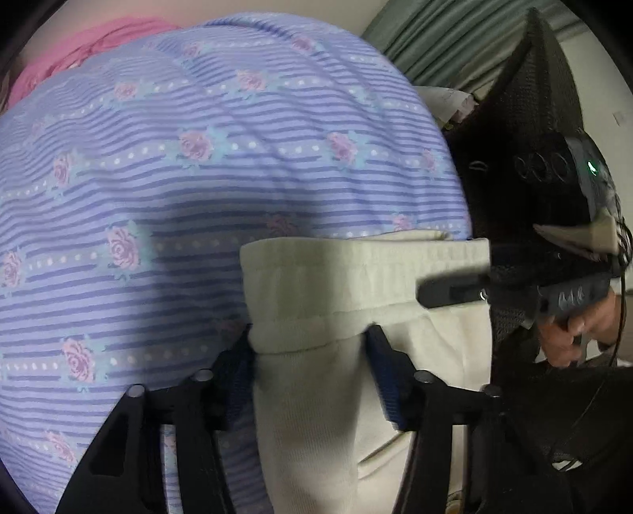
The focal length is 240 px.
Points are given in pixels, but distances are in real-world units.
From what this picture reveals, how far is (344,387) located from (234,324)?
0.188ft

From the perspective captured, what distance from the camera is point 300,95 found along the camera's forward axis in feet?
0.38

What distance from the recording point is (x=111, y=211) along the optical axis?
7.6cm

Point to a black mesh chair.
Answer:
[534,158]

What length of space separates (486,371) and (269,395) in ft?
0.52

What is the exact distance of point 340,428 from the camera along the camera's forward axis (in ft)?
0.30

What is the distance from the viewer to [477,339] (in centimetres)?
14.4

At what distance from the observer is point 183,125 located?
92mm

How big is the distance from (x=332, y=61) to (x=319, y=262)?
5.81 inches

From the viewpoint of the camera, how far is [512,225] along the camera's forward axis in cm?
36.5

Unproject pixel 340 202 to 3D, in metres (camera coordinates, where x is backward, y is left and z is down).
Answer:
(-0.128, -0.014, -0.036)

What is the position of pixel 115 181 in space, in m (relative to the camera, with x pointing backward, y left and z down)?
(-0.078, 0.090, -0.040)

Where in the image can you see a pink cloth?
[79, 43]

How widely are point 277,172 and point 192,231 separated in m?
0.05

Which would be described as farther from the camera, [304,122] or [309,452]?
[304,122]

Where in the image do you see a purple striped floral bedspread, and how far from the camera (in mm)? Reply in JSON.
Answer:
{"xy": [198, 177], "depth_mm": 94}

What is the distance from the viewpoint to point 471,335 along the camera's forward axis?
145mm

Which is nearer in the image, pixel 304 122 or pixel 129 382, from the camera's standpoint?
pixel 129 382

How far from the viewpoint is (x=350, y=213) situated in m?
0.13
